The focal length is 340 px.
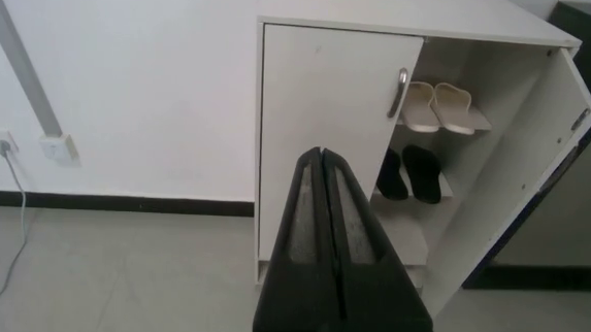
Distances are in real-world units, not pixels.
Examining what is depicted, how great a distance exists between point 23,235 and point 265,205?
2.712ft

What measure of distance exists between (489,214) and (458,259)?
162mm

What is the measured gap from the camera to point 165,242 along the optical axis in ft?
3.379

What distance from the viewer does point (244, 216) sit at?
1.122 metres

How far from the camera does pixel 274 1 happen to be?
520mm

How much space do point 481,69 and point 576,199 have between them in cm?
37.3

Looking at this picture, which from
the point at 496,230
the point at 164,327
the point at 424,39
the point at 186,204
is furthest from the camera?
the point at 186,204

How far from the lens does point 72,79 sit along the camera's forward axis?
2.671 feet

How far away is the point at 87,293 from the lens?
902 mm

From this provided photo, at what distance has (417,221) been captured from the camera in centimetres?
102.3

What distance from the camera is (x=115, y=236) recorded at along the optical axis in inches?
40.53

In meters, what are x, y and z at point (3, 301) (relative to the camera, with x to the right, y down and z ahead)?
(-0.768, 0.357, 0.871)

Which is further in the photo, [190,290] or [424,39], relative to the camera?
[190,290]

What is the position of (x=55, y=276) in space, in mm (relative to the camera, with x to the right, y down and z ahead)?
(-672, 310, 927)

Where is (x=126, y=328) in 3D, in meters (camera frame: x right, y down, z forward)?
(-0.432, 0.413, 0.844)

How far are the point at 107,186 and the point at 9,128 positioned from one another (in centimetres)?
28.2

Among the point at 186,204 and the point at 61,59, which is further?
the point at 186,204

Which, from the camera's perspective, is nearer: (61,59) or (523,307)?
(61,59)

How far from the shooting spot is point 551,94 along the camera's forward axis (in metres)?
0.561

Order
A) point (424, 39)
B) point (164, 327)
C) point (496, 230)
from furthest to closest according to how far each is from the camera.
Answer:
1. point (164, 327)
2. point (496, 230)
3. point (424, 39)

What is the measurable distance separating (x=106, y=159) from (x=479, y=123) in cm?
96.7

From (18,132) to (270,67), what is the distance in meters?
0.819

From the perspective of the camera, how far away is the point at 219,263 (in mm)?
999
